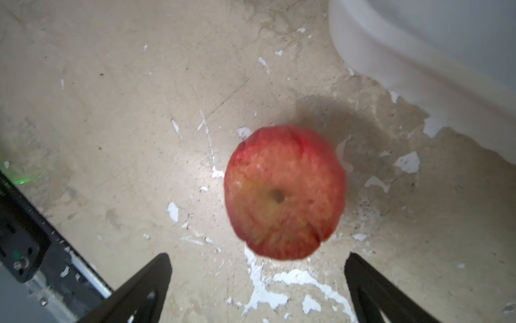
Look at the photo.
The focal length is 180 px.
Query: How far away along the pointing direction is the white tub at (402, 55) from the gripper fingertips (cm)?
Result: 0.9 cm
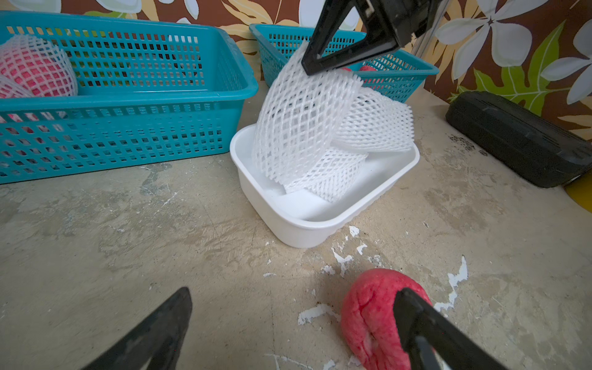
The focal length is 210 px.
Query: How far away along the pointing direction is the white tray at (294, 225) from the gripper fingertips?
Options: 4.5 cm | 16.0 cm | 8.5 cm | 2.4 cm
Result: 8.5 cm
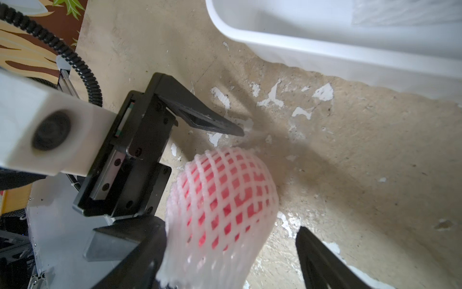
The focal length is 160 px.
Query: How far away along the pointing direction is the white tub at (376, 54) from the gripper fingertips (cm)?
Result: 1.8 cm
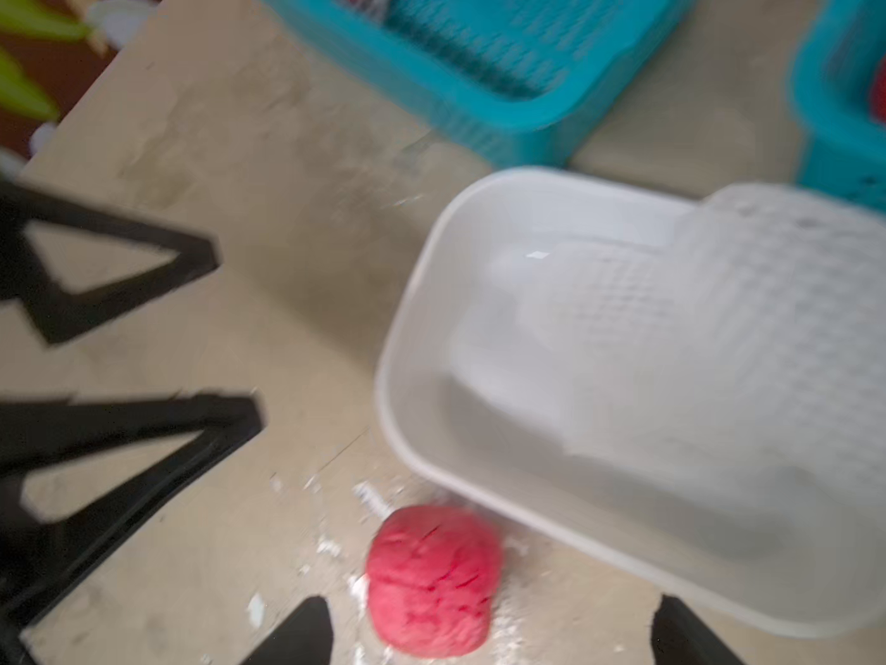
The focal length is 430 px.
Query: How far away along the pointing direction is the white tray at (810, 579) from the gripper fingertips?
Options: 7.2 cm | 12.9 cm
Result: 7.2 cm
